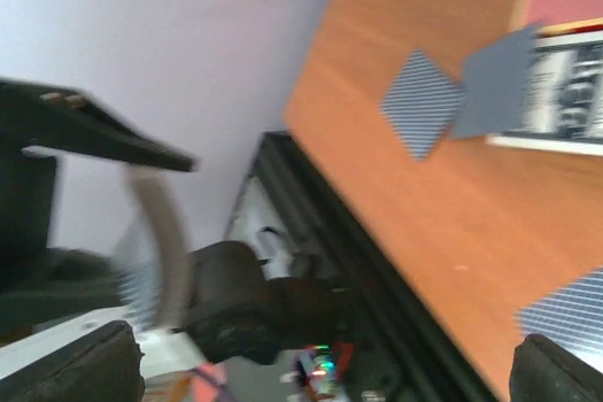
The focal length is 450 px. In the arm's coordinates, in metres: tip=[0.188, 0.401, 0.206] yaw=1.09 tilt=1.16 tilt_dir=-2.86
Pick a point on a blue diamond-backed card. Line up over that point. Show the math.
Blue diamond-backed card: pixel (422, 102)
Going straight down, the gripper lands at: (329, 353)
Gap right in the picture ≈ -0.155 m, ignoring height (the point only appears right of the landing spot because of the viewpoint)
Gap up in the picture ≈ 0.178 m
Picture right, in the arm's axes = (cos(yaw), sin(yaw)) = (cos(1.09), sin(1.09)) = (0.462, 0.887)
Picture up, in the arm's axes = (-sin(yaw), cos(yaw)) = (-0.887, 0.462)
Move = gap right × picture right + gap up × picture up = -0.155 × (0.462, 0.887) + 0.178 × (-0.887, 0.462) = (-0.229, -0.055) m
Target = tip + move = (0.188, 0.401) + (-0.229, -0.055) = (-0.041, 0.346) m
Distance to move = √((-0.229)² + (-0.055)²) = 0.236 m
Lined up already (within 0.02 m)? 0.236 ≥ 0.02, so no
